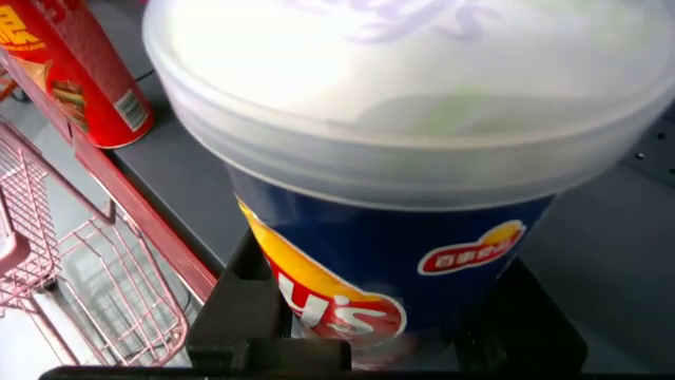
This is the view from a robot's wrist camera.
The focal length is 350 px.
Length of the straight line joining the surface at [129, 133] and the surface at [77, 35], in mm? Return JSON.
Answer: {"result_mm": 91}
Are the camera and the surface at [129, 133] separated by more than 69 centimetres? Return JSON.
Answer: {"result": false}
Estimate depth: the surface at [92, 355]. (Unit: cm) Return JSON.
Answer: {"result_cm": 113.2}
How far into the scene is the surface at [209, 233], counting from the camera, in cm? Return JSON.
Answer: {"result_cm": 27.5}
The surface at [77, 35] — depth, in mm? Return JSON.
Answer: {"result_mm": 250}
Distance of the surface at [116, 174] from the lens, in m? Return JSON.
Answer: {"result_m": 0.322}
